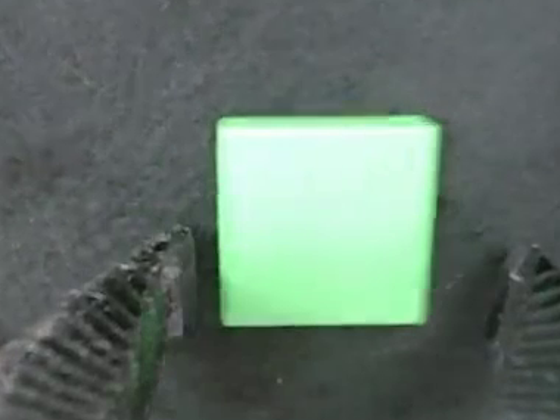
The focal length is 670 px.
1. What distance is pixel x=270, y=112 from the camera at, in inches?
About 4.6 inches.
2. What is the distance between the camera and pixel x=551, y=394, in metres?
0.091 metres from the camera.
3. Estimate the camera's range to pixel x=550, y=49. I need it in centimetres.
Its depth is about 11.8 centimetres.
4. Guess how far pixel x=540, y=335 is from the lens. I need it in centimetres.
Roughly 10.1 centimetres from the viewpoint.
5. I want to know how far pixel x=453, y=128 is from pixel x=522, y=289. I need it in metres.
My estimate is 0.030 metres.
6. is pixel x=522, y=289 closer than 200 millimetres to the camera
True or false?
True.
